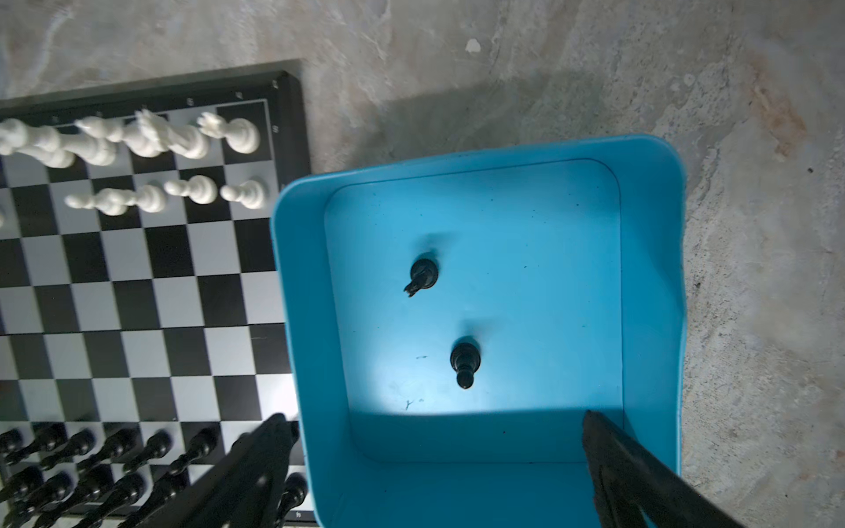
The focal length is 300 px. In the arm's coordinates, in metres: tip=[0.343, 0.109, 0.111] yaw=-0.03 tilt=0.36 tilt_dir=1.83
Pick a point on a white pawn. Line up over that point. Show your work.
White pawn: pixel (247, 193)
Spot straight below the gripper: (447, 322)
Gap right in the image ≈ -0.114 m
Gap up in the image ≈ 0.077 m
Image right, in the arm's axes = (cos(yaw), sin(yaw)) = (cos(-0.03), sin(-0.03)) = (1.000, -0.030)
Image up, in the arm's axes = (-sin(yaw), cos(yaw)) = (0.030, 1.000)
Move = gap right * image right + gap up * image up = -0.114 * (1.000, -0.030) + 0.077 * (0.030, 1.000) = (-0.112, 0.080) m
Goal = tip + move = (0.343, 0.109) + (-0.112, 0.080) = (0.231, 0.189) m
Distance to move = sqrt((-0.112)^2 + 0.080^2) = 0.138 m
Lined up before the move (within 0.02 m)? 0.138 >= 0.02, so no
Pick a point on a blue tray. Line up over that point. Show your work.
Blue tray: pixel (550, 228)
Spot straight below the gripper: (447, 322)
Gap right in the image ≈ 0.062 m
Gap up in the image ≈ 0.058 m
Image right, in the arm's axes = (cos(yaw), sin(yaw)) = (cos(-0.03), sin(-0.03)) = (1.000, -0.030)
Image up, in the arm's axes = (-sin(yaw), cos(yaw)) = (0.030, 1.000)
Move = gap right * image right + gap up * image up = 0.062 * (1.000, -0.030) + 0.058 * (0.030, 1.000) = (0.064, 0.056) m
Goal = tip + move = (0.343, 0.109) + (0.064, 0.056) = (0.407, 0.165) m
Distance to move = sqrt(0.064^2 + 0.056^2) = 0.085 m
Lined up before the move (within 0.02 m)? 0.085 >= 0.02, so no
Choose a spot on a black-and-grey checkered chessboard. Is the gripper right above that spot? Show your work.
Black-and-grey checkered chessboard: pixel (142, 310)
Spot straight below the gripper: (447, 322)
Gap right in the image ≈ -0.206 m
Gap up in the image ≈ 0.006 m
Image right, in the arm's axes = (cos(yaw), sin(yaw)) = (cos(-0.03), sin(-0.03)) = (1.000, -0.030)
Image up, in the arm's axes = (-sin(yaw), cos(yaw)) = (0.030, 1.000)
Move = gap right * image right + gap up * image up = -0.206 * (1.000, -0.030) + 0.006 * (0.030, 1.000) = (-0.206, 0.012) m
Goal = tip + move = (0.343, 0.109) + (-0.206, 0.012) = (0.137, 0.121) m
Distance to move = sqrt((-0.206)^2 + 0.012^2) = 0.206 m
Lined up (within 0.02 m)? 0.206 >= 0.02, so no
